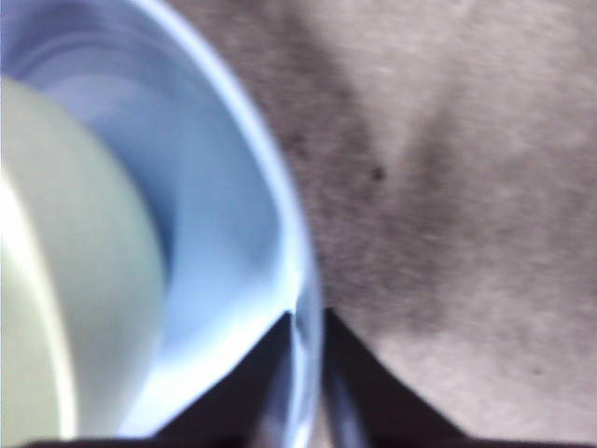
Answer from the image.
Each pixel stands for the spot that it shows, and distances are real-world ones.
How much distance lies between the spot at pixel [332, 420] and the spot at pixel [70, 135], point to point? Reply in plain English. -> Somewhere around 11 centimeters.
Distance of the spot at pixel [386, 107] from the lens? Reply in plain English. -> It's 11 centimeters away.
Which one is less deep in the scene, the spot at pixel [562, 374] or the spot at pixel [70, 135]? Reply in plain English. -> The spot at pixel [562, 374], it seems.
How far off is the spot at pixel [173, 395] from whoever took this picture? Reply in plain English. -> 18 centimeters, roughly.
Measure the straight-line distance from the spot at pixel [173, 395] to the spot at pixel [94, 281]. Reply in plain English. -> I'd say 8 centimeters.
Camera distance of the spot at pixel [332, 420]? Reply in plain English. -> It's roughly 10 centimeters from the lens.
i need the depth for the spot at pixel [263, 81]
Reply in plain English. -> Around 12 centimeters.
